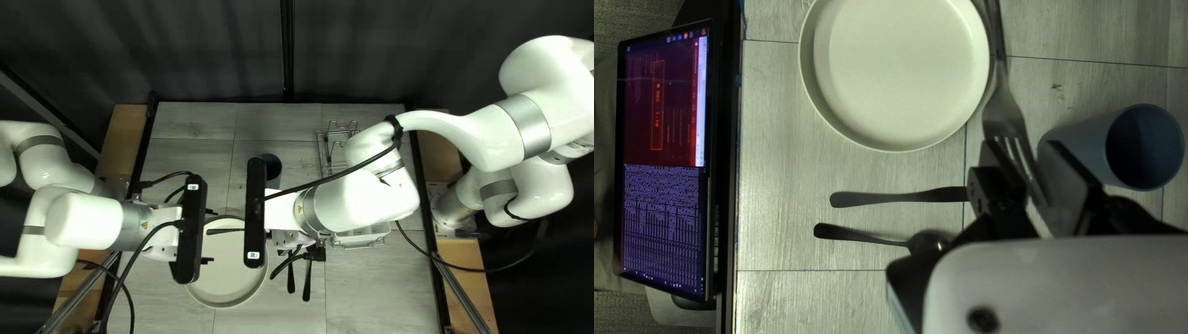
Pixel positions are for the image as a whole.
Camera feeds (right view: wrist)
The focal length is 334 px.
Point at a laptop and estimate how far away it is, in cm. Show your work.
Pixel: (662, 160)
Edge pixels: (665, 31), (665, 291)
Apparent span = 291 - 31 = 260 px
True span ~ 35.9 cm
Depth = focal length * true span / apparent span = 334 * 35.9 / 260 = 46.1 cm
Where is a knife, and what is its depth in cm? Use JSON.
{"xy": [898, 198], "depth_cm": 46.2}
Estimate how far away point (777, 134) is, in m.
0.447
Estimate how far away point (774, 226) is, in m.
0.447
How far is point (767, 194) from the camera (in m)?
0.446
